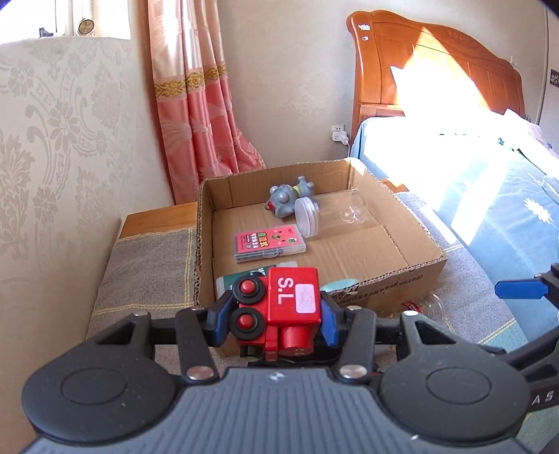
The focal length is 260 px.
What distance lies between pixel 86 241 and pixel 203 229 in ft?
0.625

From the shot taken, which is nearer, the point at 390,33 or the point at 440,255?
the point at 440,255

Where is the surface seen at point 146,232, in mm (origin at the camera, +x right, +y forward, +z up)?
(-212, 393, 3)

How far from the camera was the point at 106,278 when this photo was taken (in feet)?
1.050

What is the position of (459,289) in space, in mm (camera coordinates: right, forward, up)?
(249, 284, -75)

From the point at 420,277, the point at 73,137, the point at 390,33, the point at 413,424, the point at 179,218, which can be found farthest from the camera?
the point at 390,33

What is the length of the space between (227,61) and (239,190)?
105.2cm

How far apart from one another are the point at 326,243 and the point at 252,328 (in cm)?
23.5

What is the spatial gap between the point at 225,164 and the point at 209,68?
1.374 ft

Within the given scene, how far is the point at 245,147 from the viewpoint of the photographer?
1175 millimetres

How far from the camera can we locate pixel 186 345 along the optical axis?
0.239ft

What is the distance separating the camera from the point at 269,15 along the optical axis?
957 mm

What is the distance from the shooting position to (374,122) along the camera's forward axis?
1146mm

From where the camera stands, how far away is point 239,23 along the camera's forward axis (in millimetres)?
957

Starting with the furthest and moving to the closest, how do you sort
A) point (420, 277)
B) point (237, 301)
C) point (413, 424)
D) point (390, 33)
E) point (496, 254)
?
point (390, 33) > point (496, 254) > point (420, 277) > point (237, 301) > point (413, 424)

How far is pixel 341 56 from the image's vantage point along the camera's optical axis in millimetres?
1152

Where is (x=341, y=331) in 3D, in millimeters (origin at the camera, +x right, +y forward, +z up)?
(27, 99, -39)

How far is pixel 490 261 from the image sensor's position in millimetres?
556

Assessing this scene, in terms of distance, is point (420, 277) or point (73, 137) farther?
point (73, 137)

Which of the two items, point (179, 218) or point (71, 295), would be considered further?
point (179, 218)

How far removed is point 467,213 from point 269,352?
0.802 meters

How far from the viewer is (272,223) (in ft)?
1.254

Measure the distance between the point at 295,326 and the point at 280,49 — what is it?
4.538 ft
